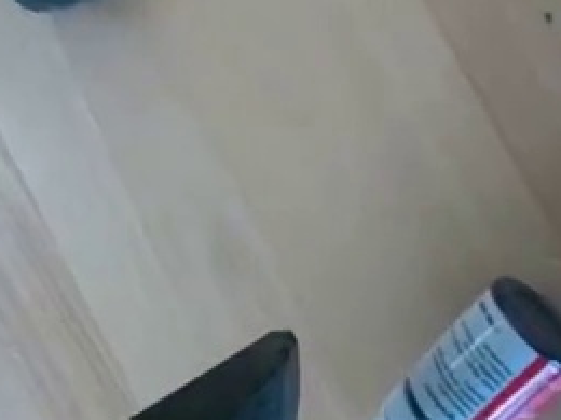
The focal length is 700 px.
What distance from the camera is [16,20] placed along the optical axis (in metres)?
0.16

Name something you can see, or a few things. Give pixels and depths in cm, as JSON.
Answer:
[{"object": "small food coloring bottle", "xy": [467, 401], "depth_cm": 9.7}]

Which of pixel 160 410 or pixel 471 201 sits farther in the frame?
pixel 471 201

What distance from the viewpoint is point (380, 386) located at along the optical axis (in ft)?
0.40

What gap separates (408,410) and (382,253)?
2.8 cm

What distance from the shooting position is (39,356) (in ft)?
0.54

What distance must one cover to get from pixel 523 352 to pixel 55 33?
113 mm

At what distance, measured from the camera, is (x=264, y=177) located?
131mm

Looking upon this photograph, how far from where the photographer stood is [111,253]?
152 millimetres

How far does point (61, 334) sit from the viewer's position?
162 mm

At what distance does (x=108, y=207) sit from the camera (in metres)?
0.15

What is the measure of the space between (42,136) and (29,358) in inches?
1.94

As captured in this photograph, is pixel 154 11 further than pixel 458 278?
Yes

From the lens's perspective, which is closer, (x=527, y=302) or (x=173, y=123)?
(x=527, y=302)

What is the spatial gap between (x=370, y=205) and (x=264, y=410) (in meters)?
0.05

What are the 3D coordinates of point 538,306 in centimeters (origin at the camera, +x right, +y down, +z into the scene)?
(3.9, 1.5, 10.2)

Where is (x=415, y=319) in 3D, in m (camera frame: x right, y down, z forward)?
(0.023, 0.019, 0.118)

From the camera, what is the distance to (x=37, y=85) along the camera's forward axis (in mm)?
158
